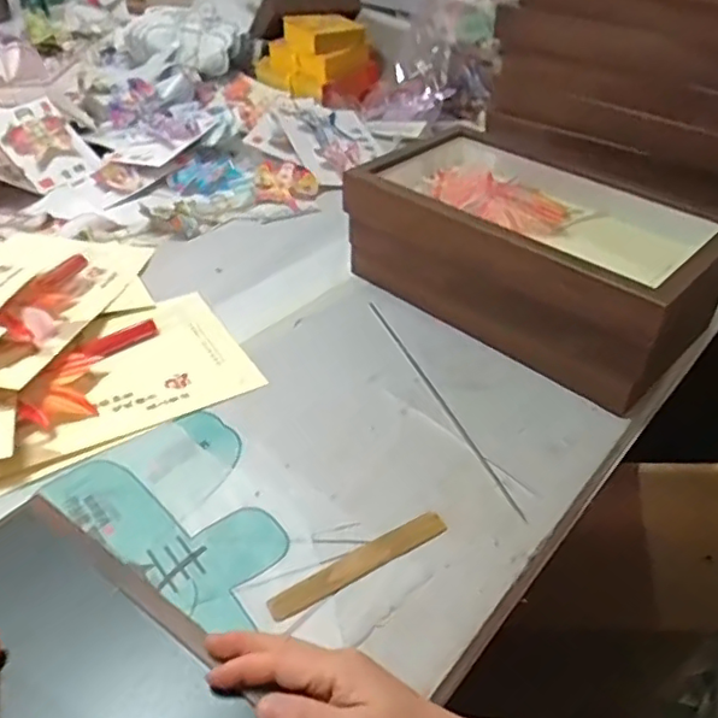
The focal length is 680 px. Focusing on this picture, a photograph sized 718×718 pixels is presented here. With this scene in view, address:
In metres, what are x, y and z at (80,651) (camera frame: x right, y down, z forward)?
(-0.164, 0.172, 0.399)

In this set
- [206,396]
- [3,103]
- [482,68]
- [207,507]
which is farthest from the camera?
[482,68]

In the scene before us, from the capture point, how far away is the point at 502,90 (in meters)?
1.06

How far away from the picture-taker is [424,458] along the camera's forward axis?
22.60 inches

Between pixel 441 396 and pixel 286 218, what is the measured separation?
40.5 cm

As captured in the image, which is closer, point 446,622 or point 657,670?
point 446,622

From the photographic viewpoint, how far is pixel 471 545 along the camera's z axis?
0.51m

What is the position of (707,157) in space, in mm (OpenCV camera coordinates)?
(417, -241, 812)

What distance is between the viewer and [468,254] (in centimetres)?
65.1

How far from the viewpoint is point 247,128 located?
1081 mm

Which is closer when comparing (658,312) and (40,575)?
(40,575)

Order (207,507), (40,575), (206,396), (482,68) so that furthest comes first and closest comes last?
(482,68)
(206,396)
(207,507)
(40,575)

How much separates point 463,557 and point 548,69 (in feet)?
2.43

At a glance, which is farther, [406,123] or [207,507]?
[406,123]

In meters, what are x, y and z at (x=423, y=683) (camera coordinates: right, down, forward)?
(0.042, 0.211, 0.436)

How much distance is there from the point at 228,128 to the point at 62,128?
0.24m

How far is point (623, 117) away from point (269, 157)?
504 millimetres

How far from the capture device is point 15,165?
986 millimetres

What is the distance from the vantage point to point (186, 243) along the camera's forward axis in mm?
863

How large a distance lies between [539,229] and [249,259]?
13.96 inches

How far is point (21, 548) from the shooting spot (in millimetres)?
446

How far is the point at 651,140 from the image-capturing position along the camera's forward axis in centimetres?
89.7

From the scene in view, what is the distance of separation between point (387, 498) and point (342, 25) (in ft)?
3.12
